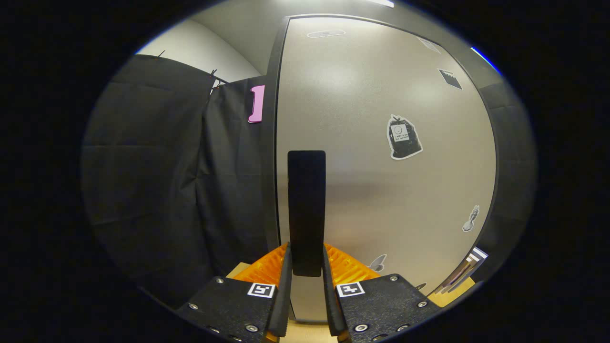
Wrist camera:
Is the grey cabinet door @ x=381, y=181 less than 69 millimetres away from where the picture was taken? no
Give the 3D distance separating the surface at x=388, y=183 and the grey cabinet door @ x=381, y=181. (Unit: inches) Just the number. 0.3
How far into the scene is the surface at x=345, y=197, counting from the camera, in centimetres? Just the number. 15.4
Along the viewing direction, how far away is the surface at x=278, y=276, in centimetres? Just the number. 8.4
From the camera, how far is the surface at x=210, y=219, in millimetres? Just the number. 704
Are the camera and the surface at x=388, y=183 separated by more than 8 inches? no
